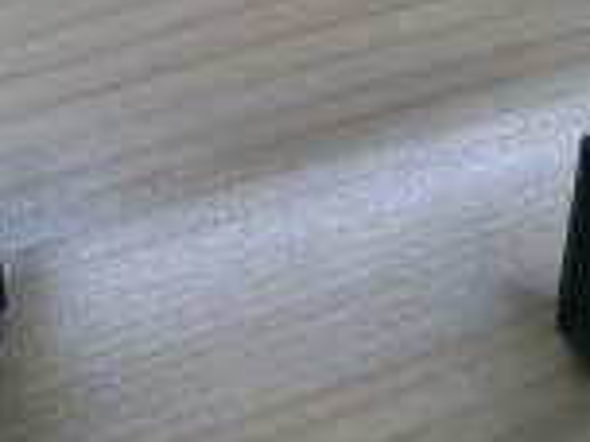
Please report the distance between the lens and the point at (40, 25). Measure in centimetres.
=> 12.0
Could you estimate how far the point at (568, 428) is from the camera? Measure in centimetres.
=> 10.4
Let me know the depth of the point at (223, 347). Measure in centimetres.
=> 10.3
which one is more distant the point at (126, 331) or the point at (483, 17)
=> point at (483, 17)
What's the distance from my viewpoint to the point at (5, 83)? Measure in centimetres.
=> 11.5
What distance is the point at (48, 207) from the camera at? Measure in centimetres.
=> 10.8
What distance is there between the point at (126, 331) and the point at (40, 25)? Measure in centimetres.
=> 4.9
